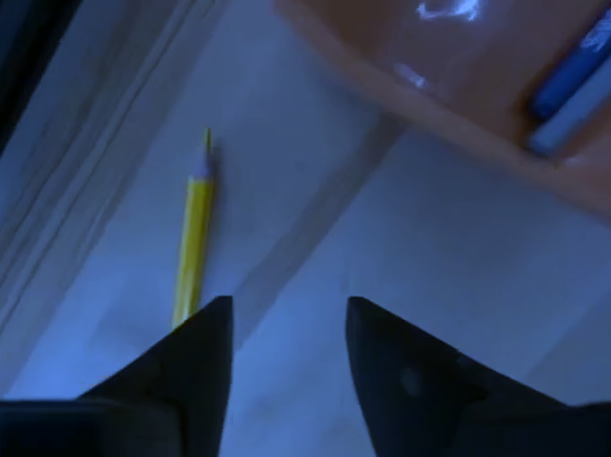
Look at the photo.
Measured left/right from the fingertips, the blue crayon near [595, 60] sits 8.2 cm right.
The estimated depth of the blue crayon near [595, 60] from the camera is 11.7 cm.
